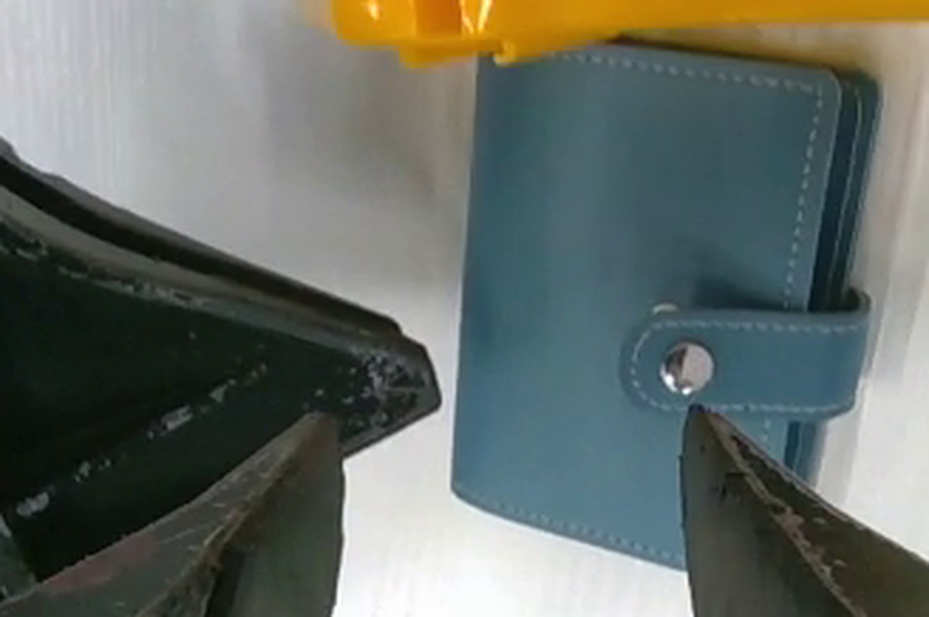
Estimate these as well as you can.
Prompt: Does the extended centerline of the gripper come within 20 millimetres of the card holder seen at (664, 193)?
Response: No.

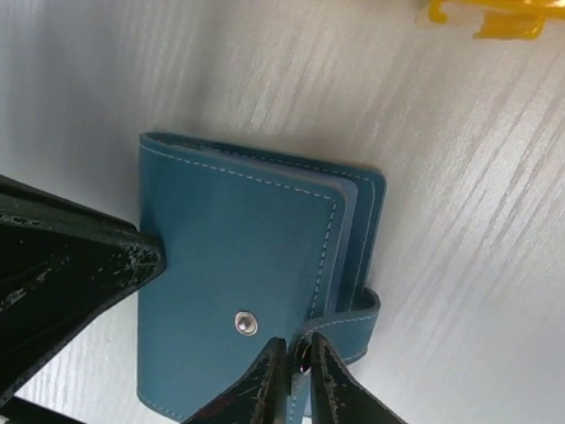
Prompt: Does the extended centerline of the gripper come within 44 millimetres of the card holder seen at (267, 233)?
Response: Yes.

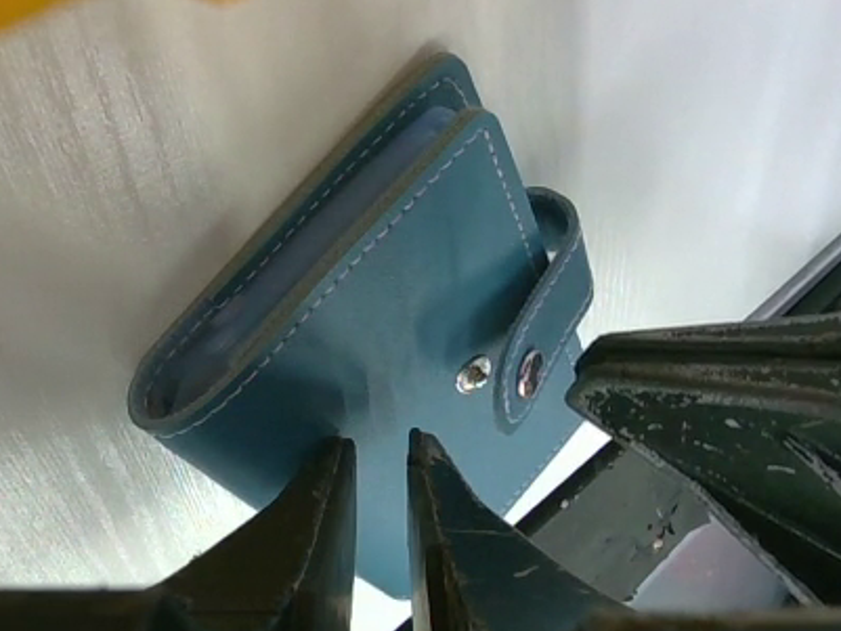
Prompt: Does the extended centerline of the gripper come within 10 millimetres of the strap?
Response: No.

